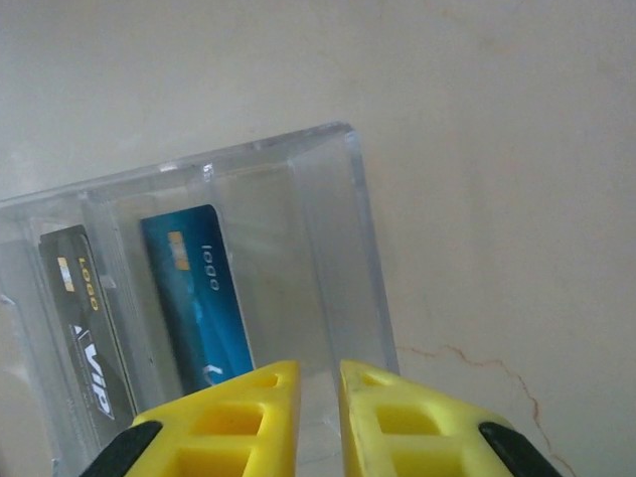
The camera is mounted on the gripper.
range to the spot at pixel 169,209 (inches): 5.7
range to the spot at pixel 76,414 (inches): 6.1
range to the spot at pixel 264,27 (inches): 5.5
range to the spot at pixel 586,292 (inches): 6.1
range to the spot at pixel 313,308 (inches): 6.0
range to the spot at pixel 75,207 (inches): 5.7
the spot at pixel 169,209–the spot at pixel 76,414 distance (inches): 3.6
